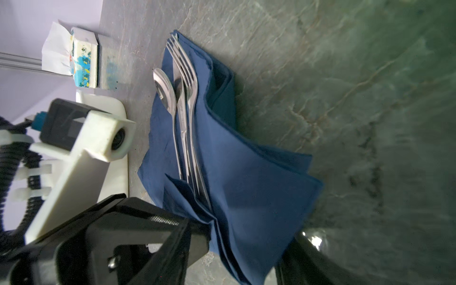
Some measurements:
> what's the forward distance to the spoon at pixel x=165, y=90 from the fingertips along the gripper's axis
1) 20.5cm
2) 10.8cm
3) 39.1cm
2
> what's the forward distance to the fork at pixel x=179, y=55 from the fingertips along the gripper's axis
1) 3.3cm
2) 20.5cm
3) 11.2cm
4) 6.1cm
3
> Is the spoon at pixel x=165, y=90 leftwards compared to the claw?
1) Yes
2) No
1
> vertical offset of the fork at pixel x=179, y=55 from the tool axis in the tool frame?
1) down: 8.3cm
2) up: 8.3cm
2
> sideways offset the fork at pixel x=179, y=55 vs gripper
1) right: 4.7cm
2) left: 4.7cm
2
